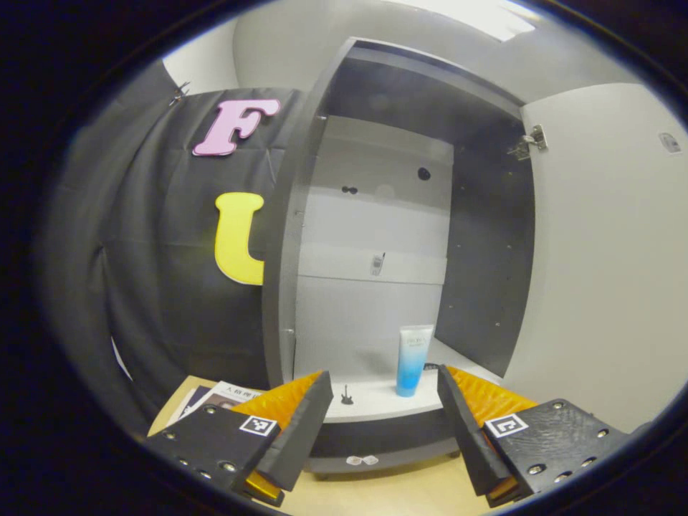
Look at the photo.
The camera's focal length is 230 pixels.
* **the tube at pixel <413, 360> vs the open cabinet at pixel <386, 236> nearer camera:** tube
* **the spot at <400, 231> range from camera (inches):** 21.9
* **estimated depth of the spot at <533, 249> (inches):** 11.3
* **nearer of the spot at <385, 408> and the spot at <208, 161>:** spot at <385, 408>
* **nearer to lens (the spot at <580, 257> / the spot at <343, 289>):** spot at <580, 257>
